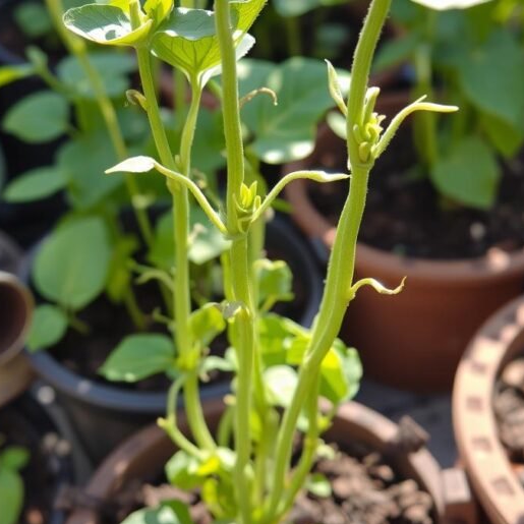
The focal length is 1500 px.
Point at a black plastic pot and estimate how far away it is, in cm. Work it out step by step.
Location: (144, 407)
Edges: (70, 417), (313, 260)
Size in pixels = sqrt((313 - 70)^2 + (417 - 260)^2) = 289 px
Physical size ≈ 19.9 cm
Distance = focal length * physical size / size in pixels = 1500 * 19.9 / 289 = 103.3 cm
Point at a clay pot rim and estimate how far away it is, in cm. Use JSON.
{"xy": [459, 266], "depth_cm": 108.3}
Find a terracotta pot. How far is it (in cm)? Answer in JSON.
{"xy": [439, 287], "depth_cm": 108.8}
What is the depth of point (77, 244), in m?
1.017
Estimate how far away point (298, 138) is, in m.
0.895
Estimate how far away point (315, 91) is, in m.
0.918
